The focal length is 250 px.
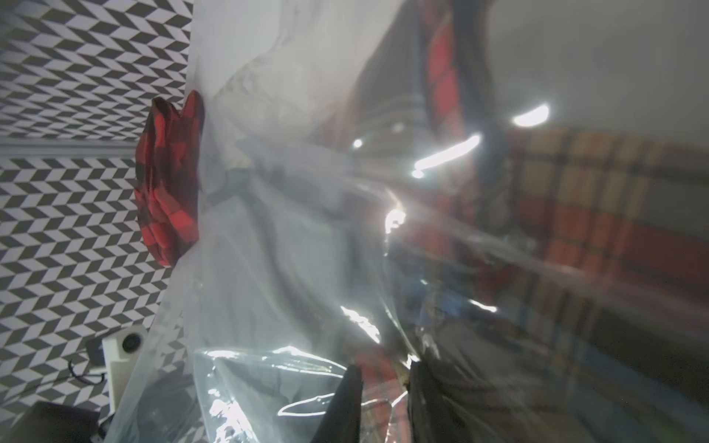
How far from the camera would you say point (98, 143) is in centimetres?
59.2

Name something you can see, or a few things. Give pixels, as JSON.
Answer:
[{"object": "red-and-black checked shirt", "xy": [168, 183]}]

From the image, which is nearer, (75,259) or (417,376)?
(417,376)

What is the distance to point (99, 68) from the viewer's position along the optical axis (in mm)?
416

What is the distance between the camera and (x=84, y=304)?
57.3cm

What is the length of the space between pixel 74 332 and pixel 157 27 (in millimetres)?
638

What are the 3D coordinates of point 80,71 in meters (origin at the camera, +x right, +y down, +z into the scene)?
(-0.459, -0.237, 0.409)

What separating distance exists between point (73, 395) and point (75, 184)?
44.1 centimetres

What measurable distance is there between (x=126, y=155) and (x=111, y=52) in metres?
0.314

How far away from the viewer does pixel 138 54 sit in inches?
16.11

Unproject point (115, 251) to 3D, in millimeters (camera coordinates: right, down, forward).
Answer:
(-601, 61, 611)

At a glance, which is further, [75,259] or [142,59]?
[75,259]

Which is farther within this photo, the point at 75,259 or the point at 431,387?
the point at 75,259

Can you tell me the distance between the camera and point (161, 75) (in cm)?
46.2

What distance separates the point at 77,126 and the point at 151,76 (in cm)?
23.5

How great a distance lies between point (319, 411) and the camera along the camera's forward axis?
5.95 inches

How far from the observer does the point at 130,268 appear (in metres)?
0.630

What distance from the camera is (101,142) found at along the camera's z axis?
595mm
